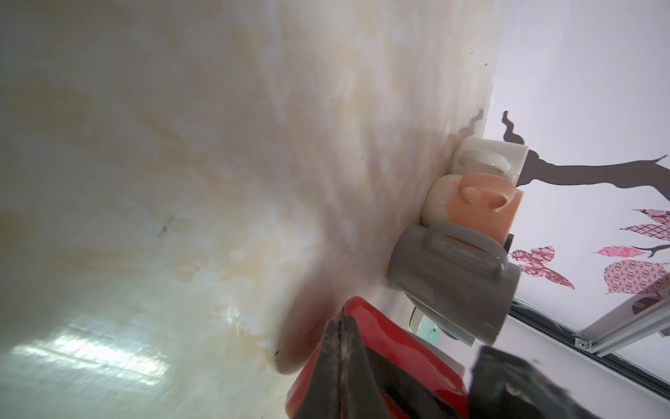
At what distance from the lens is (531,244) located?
0.666 metres

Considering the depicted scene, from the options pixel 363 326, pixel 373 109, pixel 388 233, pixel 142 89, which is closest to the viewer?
pixel 142 89

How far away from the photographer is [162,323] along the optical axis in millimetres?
91

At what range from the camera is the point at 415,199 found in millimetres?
274

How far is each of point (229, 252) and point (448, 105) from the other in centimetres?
26.5

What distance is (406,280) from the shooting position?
10.27 inches

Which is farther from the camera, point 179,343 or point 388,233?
point 388,233

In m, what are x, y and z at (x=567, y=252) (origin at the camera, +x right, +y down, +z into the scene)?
(0.602, 0.131, 0.615)

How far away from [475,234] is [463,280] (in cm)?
4.7

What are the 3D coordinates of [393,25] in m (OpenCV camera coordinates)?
(0.034, -0.102, 0.147)

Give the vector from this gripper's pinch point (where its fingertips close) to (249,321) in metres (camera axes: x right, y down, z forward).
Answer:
(-0.048, 0.011, 0.033)

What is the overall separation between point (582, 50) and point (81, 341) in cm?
57.9

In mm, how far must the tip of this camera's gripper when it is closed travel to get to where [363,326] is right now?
41

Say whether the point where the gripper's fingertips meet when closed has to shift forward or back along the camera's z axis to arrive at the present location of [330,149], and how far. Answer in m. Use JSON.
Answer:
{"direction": "forward", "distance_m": 0.042}

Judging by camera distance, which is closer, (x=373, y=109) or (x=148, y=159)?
(x=148, y=159)

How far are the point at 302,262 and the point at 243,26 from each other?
4.53 inches

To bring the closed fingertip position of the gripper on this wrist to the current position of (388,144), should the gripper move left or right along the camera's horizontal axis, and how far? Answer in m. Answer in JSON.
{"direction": "right", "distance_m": 0.041}

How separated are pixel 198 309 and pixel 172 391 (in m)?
0.038

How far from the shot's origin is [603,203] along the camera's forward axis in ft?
1.570

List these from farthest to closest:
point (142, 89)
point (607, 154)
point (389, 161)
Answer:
point (607, 154), point (389, 161), point (142, 89)

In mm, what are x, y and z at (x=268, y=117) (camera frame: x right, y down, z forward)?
(-30, -33, 100)

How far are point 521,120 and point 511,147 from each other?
22.1cm

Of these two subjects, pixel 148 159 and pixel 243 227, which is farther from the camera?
pixel 243 227

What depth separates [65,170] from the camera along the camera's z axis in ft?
0.199

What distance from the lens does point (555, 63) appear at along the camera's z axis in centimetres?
37.4

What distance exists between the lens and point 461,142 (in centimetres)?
34.2

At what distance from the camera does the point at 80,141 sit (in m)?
0.061
